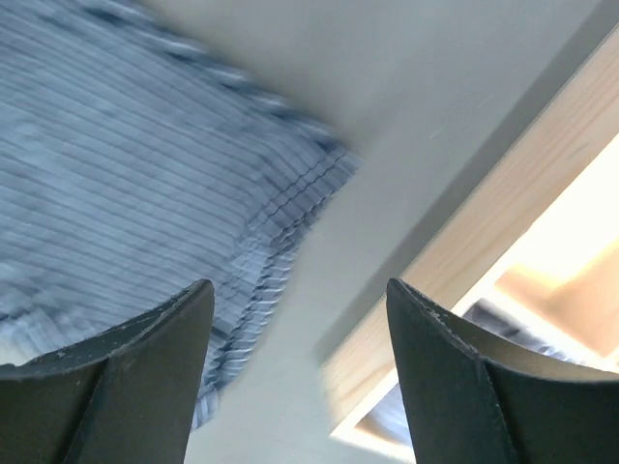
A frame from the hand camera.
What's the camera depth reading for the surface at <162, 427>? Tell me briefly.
Roughly 9.4 cm from the viewpoint.
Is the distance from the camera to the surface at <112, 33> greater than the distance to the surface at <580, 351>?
Nope
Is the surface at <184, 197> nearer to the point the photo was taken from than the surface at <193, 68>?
Nope
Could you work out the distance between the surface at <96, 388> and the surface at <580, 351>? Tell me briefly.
24.9 cm
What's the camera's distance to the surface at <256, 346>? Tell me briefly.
Maybe 23.9 cm.
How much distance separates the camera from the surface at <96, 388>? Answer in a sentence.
It's about 6.4 cm away.
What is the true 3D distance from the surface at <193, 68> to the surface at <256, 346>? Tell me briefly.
About 16.3 cm apart.
